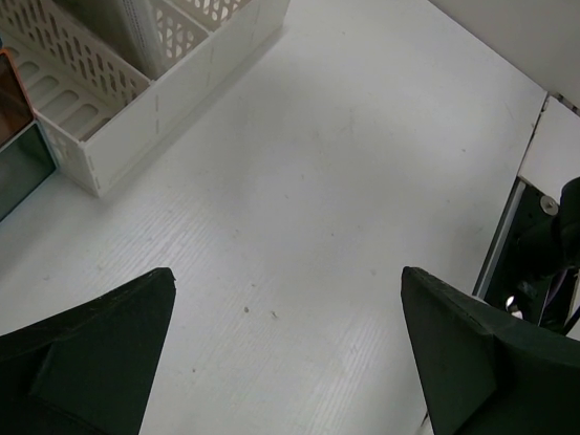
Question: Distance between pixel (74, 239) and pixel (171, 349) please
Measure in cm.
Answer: 13.1

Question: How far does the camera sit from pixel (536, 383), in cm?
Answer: 6.2

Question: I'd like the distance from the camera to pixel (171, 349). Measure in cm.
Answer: 35.5

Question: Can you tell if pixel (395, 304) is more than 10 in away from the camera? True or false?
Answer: True.

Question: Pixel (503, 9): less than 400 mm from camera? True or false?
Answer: False.

